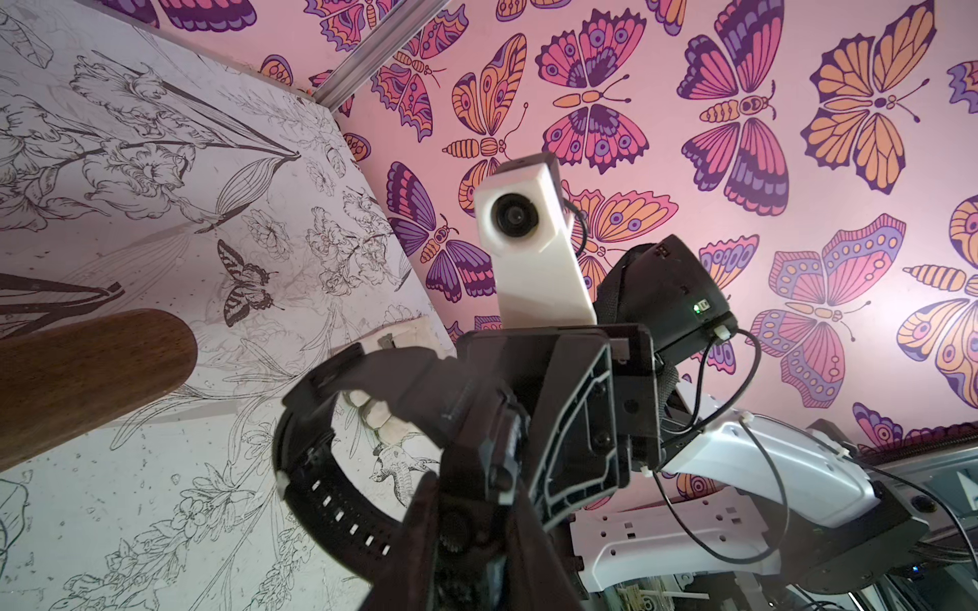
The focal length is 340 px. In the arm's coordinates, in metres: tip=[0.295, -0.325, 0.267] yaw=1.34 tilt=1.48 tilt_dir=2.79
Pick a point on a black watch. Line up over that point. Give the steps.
Black watch: at (322, 502)
Spot straight below the gripper: (335, 546)
Offset right in the image ≈ -0.010 m
Offset up in the image ≈ 0.010 m
Image right, in the arm's axes = (cos(yaw), sin(yaw)) = (cos(1.34), sin(1.34)) = (0.229, 0.973)
Image up, in the arm's axes = (-sin(yaw), cos(yaw)) = (-0.973, 0.229)
Move = offset right × image right + offset up × image up = -0.010 × (0.229, 0.973) + 0.010 × (-0.973, 0.229) = (-0.012, -0.007) m
Goal = tip + move = (0.295, -0.325) + (-0.012, -0.007) = (0.283, -0.332) m
Length of the move = √((-0.012)² + (-0.007)²) = 0.014 m
Already lined up (within 0.02 m)? 0.014 < 0.02, so yes
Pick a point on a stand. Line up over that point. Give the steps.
Stand: at (90, 382)
Spot straight below the gripper: (335, 546)
Offset right in the image ≈ -0.083 m
Offset up in the image ≈ 0.066 m
Image right, in the arm's axes = (cos(yaw), sin(yaw)) = (cos(1.34), sin(1.34)) = (0.229, 0.973)
Image up, in the arm's axes = (-sin(yaw), cos(yaw)) = (-0.973, 0.229)
Move = offset right × image right + offset up × image up = -0.083 × (0.229, 0.973) + 0.066 × (-0.973, 0.229) = (-0.083, -0.066) m
Goal = tip + move = (0.295, -0.325) + (-0.083, -0.066) = (0.212, -0.391) m
Length of the move = √((-0.083)² + (-0.066)²) = 0.106 m
Already lined up (within 0.02 m)? 0.106 ≥ 0.02, so no
